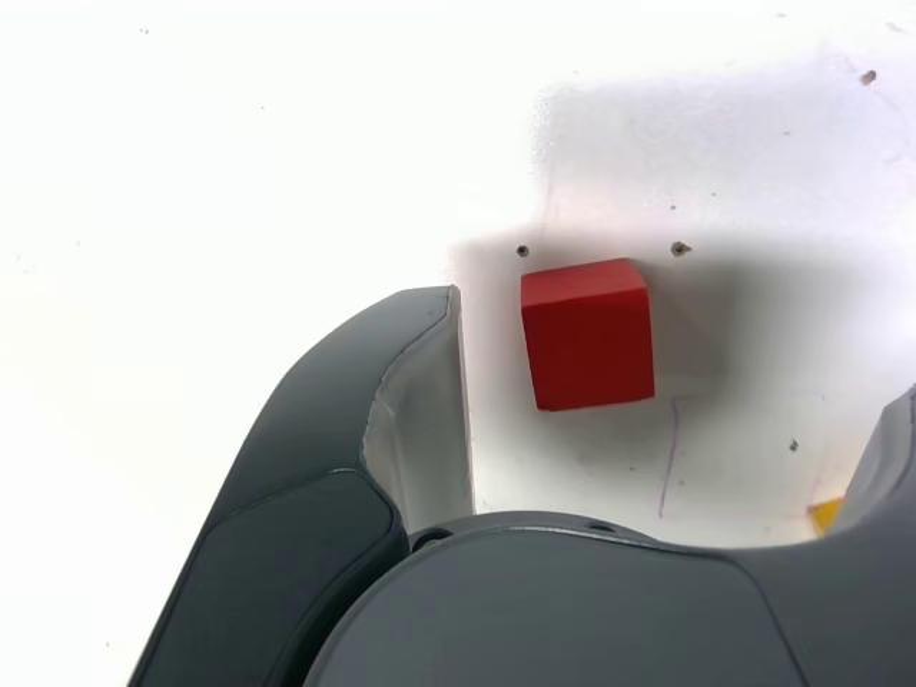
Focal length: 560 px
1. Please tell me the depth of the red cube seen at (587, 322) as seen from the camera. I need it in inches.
7 in
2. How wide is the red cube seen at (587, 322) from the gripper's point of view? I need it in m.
0.04 m
